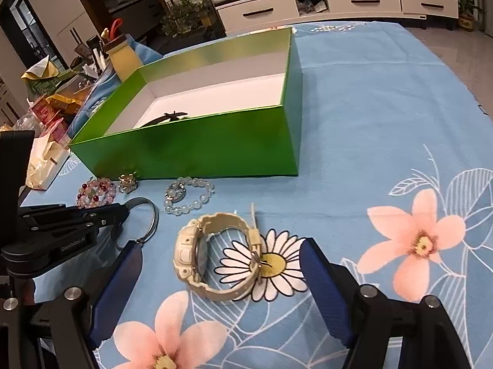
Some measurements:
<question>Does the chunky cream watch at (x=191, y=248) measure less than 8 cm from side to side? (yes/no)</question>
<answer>Yes</answer>
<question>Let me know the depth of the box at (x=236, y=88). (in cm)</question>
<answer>It's about 35.2 cm away.</answer>
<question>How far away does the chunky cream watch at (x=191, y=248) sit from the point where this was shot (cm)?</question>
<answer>I'd say 15.5 cm.</answer>
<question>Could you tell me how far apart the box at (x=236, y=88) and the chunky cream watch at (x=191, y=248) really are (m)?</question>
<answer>It's about 0.270 m.</answer>
